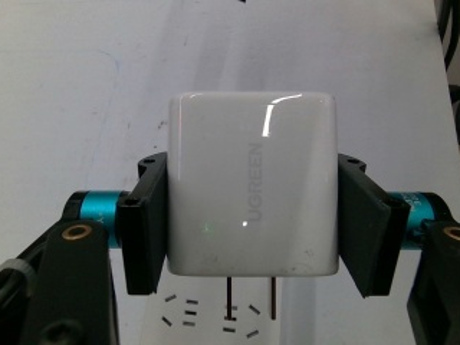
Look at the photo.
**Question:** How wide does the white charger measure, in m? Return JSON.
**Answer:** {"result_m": 0.042}

